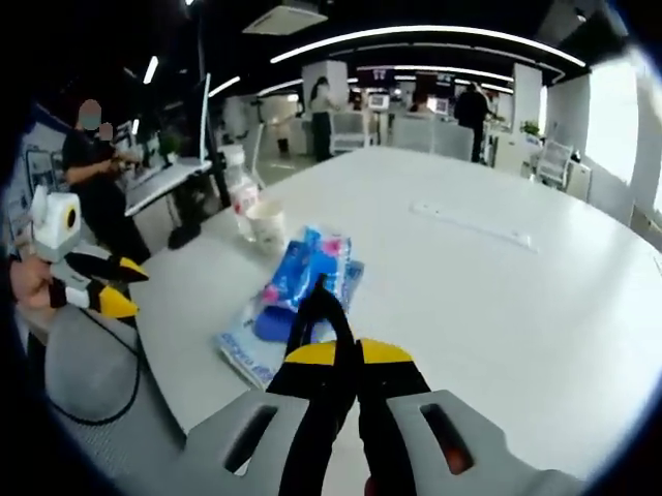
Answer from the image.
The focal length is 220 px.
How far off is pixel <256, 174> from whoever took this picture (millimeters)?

1449mm

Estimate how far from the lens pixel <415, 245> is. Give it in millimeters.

376mm

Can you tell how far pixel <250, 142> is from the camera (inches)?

56in

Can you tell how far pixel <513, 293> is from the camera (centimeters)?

26cm

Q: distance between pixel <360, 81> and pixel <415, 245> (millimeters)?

3530mm

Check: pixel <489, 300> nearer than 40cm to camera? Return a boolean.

true

